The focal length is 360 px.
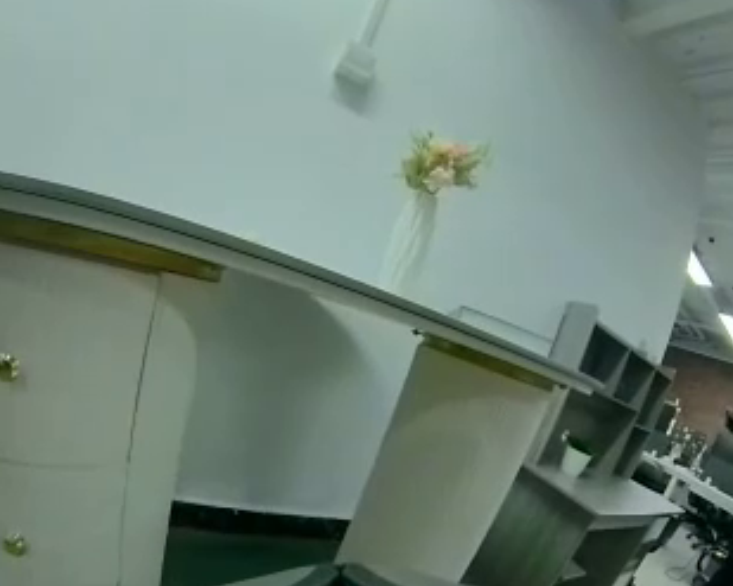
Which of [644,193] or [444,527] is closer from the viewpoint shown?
[444,527]

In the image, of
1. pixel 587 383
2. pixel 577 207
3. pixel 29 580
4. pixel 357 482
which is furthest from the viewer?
pixel 577 207

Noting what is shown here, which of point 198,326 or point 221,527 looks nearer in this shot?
point 198,326

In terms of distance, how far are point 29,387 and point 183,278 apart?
198 mm

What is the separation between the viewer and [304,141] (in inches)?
34.96

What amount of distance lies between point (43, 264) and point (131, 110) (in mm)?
652

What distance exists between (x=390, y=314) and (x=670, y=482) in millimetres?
4286

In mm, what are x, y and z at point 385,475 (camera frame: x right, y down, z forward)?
(41, 355, 643)

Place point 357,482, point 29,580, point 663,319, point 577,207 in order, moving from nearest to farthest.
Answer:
point 29,580 → point 357,482 → point 577,207 → point 663,319

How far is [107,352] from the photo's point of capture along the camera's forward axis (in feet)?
1.02

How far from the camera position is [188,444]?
2.609ft

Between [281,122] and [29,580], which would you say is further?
[281,122]

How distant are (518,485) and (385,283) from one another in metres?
0.97

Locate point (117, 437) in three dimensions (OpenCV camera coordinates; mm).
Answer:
(-283, 149, 329)

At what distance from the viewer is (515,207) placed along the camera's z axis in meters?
1.16

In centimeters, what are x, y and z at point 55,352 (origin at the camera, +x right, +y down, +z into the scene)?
(-29.4, 3.9, 27.3)

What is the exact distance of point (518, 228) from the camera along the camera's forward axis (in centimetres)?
117.3

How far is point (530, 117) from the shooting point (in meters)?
1.17

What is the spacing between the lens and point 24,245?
256 millimetres

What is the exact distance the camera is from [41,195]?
0.21 m

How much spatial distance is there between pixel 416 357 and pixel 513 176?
0.78 meters

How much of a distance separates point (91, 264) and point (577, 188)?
4.853 ft

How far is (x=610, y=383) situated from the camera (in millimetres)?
1304
